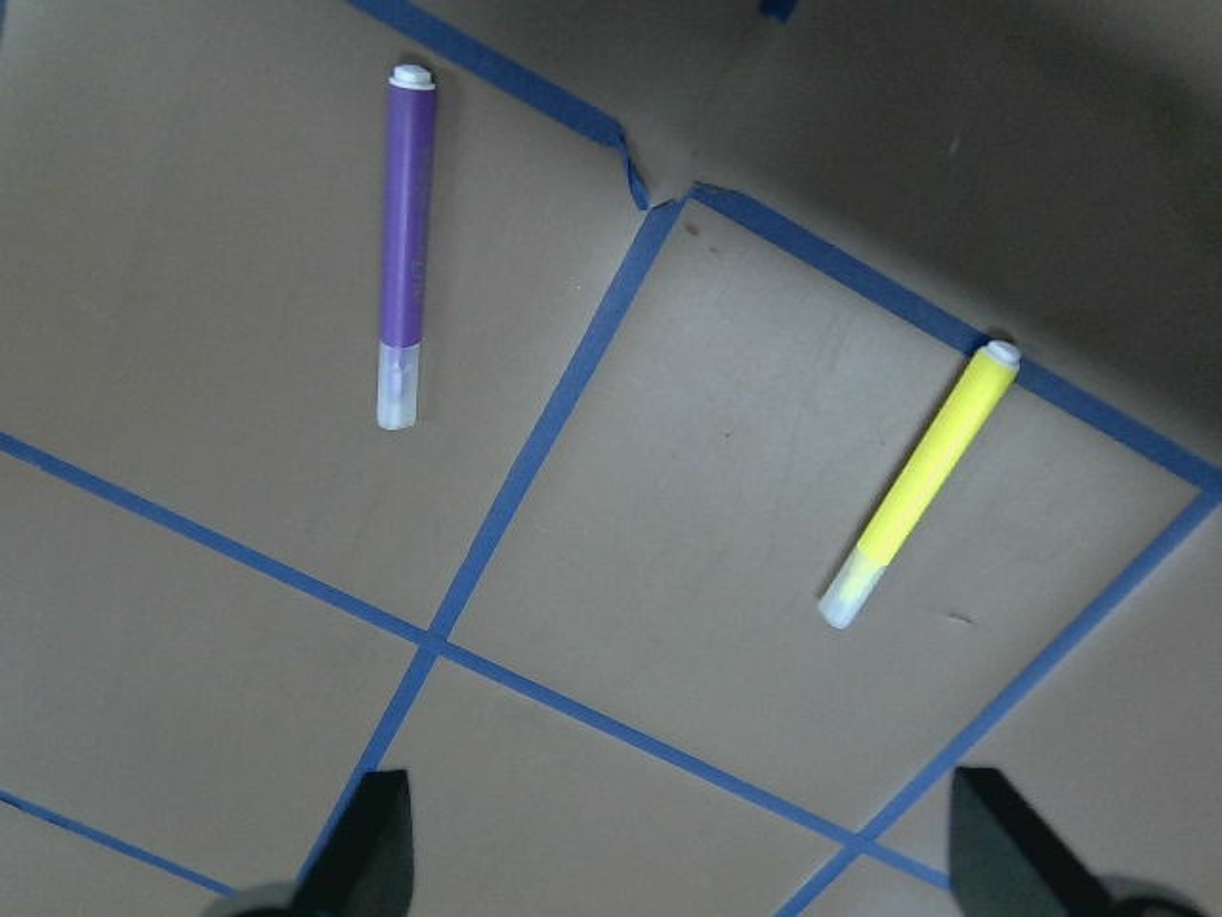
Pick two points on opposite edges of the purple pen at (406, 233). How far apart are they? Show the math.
Actual size ≈ 12.5 cm
Edge pixels: (398, 429), (413, 66)
Size in pixels = √((413 − 398)² + (429 − 66)²) = 363 px
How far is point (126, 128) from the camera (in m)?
0.28
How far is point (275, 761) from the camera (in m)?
0.42
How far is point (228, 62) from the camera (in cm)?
26.9
